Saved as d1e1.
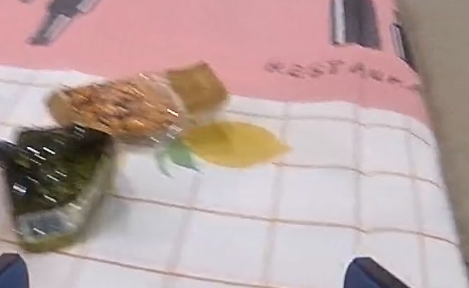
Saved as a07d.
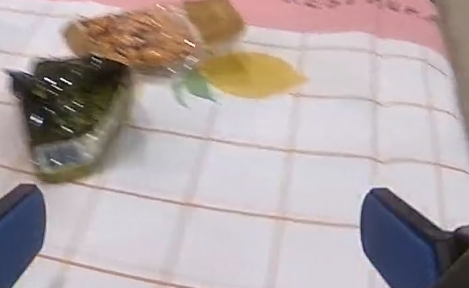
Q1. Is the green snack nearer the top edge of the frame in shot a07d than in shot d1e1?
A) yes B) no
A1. A

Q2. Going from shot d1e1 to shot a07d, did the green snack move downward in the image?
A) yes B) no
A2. B

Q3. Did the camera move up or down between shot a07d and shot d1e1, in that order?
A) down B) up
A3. B

